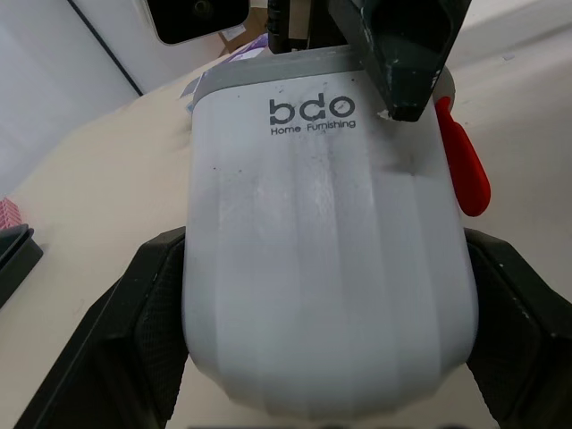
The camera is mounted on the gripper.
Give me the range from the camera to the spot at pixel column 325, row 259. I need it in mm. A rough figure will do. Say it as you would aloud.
sixty-five millimetres

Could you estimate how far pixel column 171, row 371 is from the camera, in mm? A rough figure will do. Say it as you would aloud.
seventy-one millimetres

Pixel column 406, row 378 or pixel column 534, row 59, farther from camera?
pixel column 534, row 59

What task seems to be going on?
grasping a white container

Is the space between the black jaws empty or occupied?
occupied

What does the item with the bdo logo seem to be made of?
It seems to be made of plastic.

